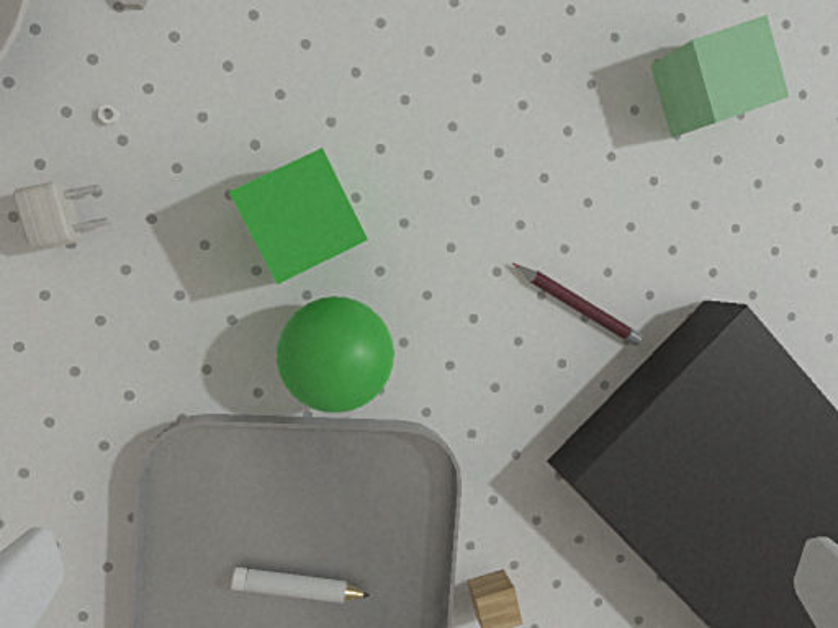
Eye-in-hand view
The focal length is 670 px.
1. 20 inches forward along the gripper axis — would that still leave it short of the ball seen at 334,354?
no
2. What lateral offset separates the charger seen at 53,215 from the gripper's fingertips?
8.0 inches to the left
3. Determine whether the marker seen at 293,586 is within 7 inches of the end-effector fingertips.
no
